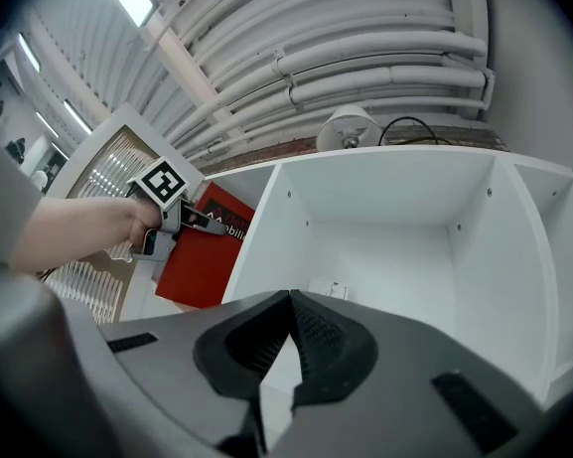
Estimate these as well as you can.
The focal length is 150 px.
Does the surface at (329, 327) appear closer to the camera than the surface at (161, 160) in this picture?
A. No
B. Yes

B.

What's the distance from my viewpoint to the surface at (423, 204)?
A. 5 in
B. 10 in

B.

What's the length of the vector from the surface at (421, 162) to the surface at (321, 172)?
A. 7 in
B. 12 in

A.

